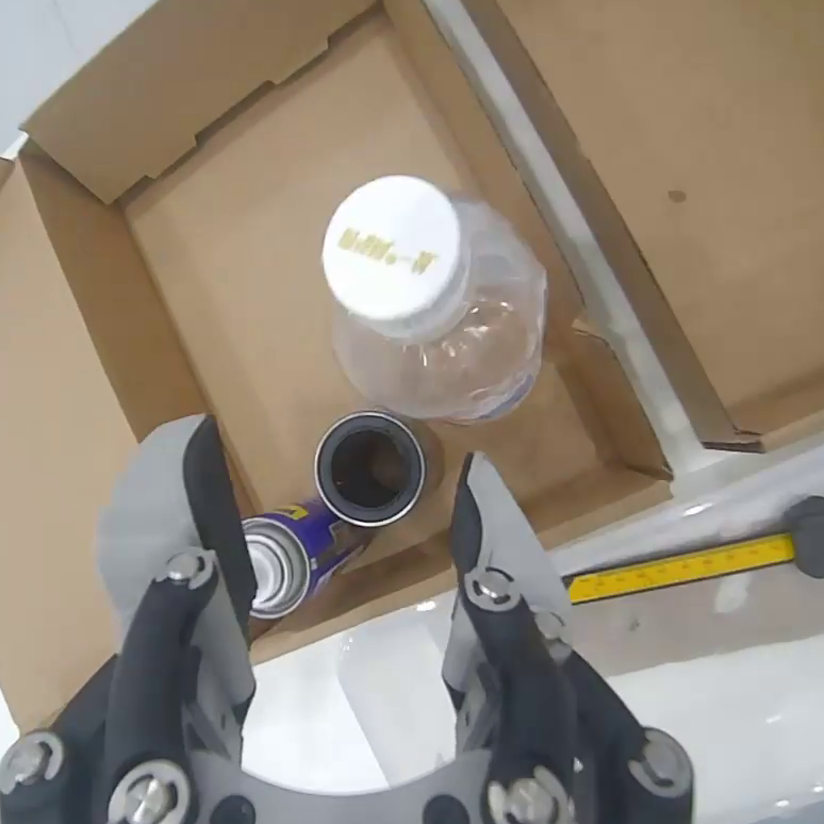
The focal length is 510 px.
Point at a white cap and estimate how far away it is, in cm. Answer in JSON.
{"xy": [394, 260], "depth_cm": 10.3}
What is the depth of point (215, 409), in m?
0.322
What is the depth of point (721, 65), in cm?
22.7
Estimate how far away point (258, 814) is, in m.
0.060
